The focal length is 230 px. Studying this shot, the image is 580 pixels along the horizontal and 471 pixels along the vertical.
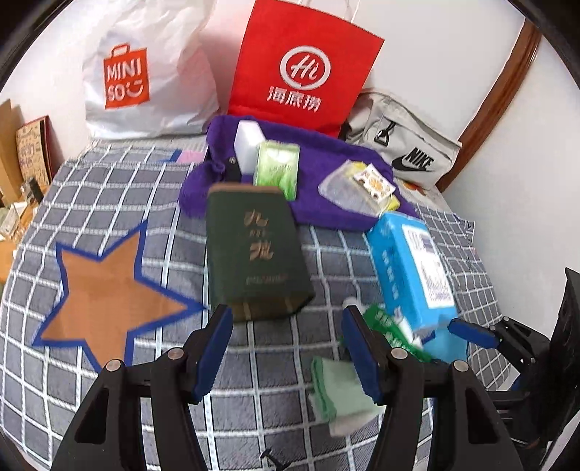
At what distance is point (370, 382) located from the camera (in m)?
0.07

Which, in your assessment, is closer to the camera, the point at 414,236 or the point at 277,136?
the point at 414,236

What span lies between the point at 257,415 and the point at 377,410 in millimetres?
105

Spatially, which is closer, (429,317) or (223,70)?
(429,317)

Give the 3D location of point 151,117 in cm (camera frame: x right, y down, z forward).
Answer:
(-20.9, -18.6, 26.2)

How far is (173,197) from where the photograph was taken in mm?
249

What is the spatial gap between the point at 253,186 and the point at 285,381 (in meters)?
0.19

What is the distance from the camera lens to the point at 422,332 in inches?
8.33

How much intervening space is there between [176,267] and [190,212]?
7.0cm

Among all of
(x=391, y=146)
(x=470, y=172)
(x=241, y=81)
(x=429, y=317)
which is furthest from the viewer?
(x=470, y=172)

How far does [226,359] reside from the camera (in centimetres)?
16.6

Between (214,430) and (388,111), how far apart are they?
0.57 m

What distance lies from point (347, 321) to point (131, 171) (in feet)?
1.06

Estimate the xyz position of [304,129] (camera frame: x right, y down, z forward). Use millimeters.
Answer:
(28, -202, 393)

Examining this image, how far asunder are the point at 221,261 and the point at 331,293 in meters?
0.14

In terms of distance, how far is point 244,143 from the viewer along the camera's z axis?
0.955ft

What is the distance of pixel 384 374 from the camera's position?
2.45 inches

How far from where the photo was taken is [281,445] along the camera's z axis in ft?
0.42

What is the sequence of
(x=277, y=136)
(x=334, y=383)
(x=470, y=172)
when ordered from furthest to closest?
(x=470, y=172) → (x=277, y=136) → (x=334, y=383)

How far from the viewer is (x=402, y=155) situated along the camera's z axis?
0.44 meters

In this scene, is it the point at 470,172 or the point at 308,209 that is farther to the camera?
the point at 470,172

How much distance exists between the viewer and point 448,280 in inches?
12.40

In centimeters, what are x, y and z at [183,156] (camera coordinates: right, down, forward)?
(-16.2, -12.3, 30.1)
